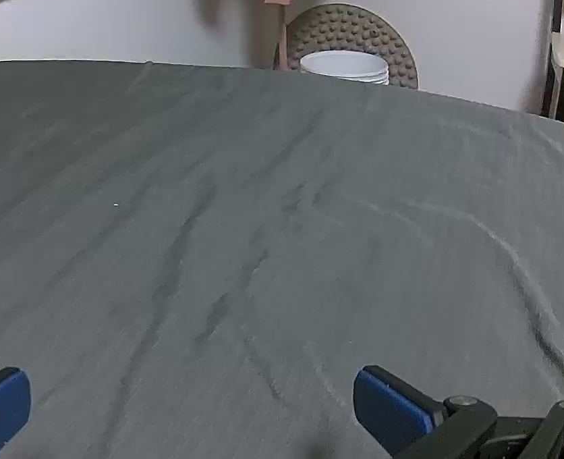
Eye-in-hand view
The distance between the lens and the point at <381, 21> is 155 centimeters.
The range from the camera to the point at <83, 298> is 27 centimeters.
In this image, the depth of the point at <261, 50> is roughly 169 centimeters.
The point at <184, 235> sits 32 centimeters from the camera.
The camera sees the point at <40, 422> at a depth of 20 centimeters.
